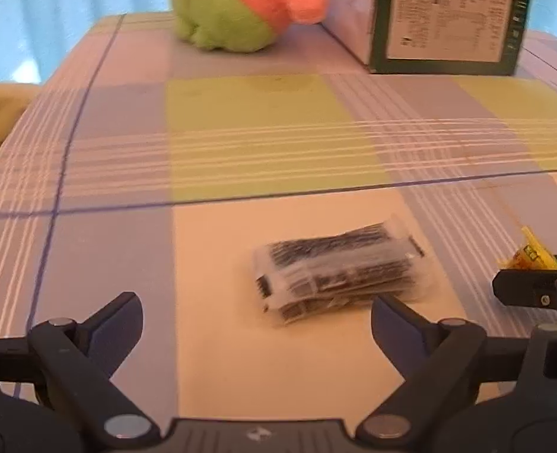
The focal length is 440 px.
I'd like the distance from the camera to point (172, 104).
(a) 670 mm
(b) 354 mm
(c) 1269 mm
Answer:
b
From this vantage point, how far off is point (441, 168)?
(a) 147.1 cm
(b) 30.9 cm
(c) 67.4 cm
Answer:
b
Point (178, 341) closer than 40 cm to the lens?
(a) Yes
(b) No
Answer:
a
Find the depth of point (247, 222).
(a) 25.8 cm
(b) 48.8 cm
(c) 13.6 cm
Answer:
a
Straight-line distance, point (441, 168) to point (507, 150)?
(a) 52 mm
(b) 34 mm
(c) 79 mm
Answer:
c
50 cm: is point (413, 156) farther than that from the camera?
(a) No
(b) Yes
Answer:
a
